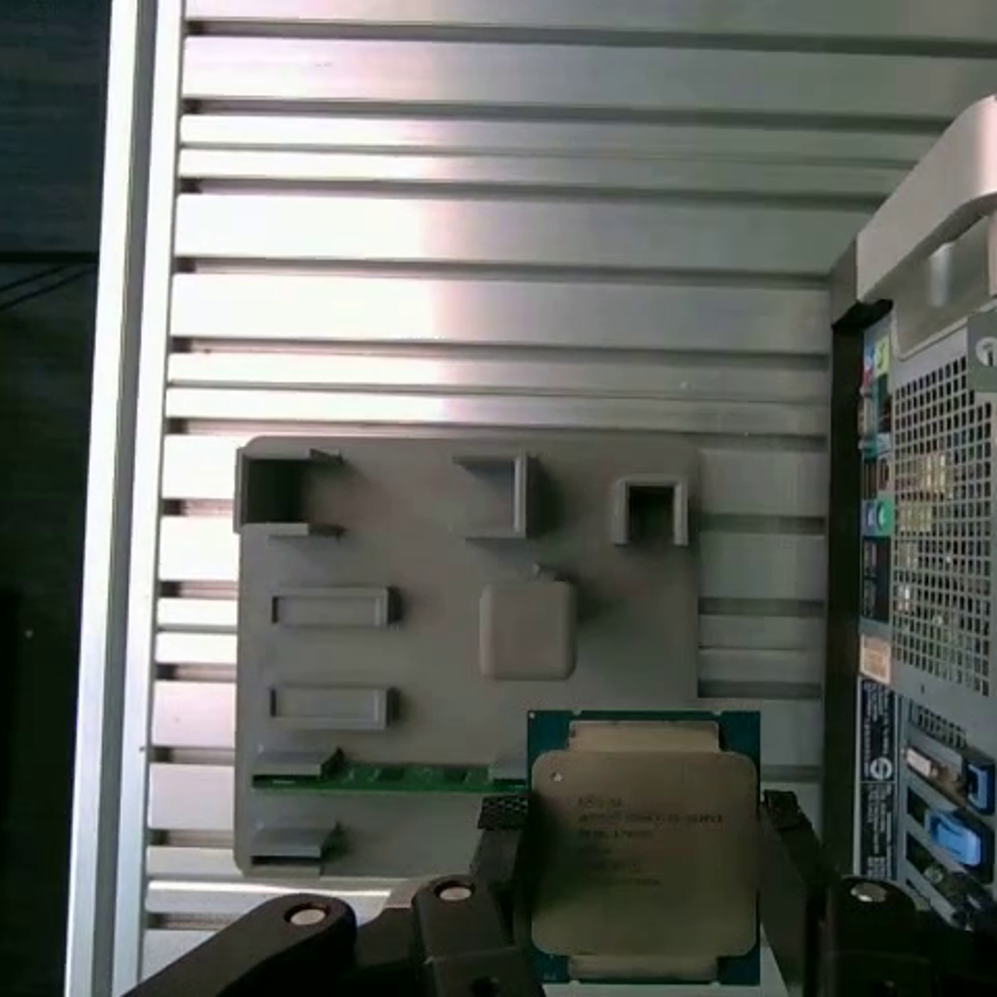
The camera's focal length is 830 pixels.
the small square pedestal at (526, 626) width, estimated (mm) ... 29
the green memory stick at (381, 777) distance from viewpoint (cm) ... 37.2
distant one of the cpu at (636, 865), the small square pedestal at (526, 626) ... small square pedestal
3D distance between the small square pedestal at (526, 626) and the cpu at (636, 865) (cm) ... 10.7
